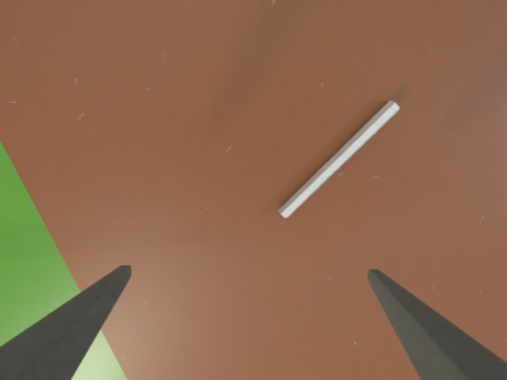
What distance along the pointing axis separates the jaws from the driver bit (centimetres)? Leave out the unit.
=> 3.0
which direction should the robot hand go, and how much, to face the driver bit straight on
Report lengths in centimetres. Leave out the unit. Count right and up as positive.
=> (+3.9, +3.8)
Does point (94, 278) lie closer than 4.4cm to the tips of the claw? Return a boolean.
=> False
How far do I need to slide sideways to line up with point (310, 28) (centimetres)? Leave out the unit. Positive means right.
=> +2.5
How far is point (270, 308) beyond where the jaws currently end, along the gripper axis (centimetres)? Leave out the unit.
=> 3.6
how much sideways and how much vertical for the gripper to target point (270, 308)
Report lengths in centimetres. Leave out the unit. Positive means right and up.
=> (+1.1, -4.5)
